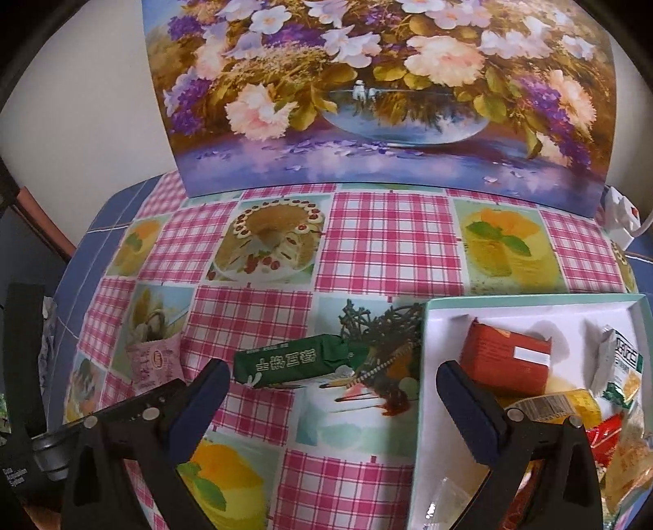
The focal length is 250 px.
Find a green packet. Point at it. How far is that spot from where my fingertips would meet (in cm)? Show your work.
Where the fingertips would meet: at (332, 356), depth ≈ 12.9 cm
Green packet: at (290, 363), depth ≈ 13.9 cm
Forward = object depth - fingertip depth = 13.9 - 12.9 = 1.0 cm
Right of the fingertips ≈ -2.4 cm
Down from the fingertips ≈ 0.7 cm
Straight-line distance = √(forward² + right² + down²) = √(1.0² + (-2.4)² + 0.7²) = 2.7 cm
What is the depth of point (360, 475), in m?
0.131
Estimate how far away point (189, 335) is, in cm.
20.6
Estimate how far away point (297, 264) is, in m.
0.221
